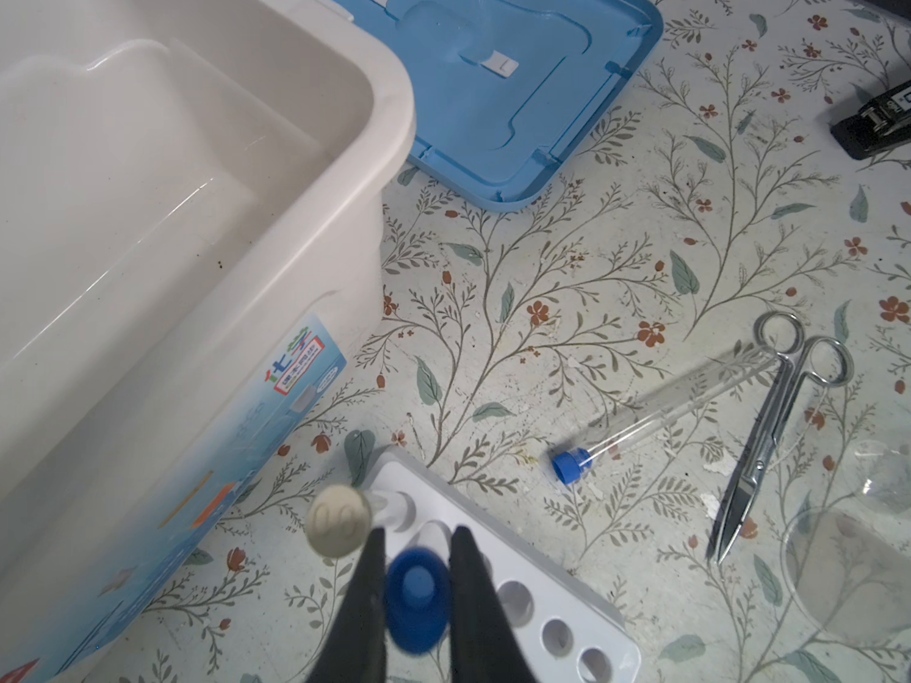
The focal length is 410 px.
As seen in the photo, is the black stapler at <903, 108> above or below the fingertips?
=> above
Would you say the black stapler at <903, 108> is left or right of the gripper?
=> right
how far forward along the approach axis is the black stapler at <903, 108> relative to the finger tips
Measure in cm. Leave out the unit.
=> 25.1
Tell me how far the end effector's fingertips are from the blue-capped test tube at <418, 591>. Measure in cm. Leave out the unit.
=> 1.1
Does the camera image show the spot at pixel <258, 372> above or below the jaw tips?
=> above
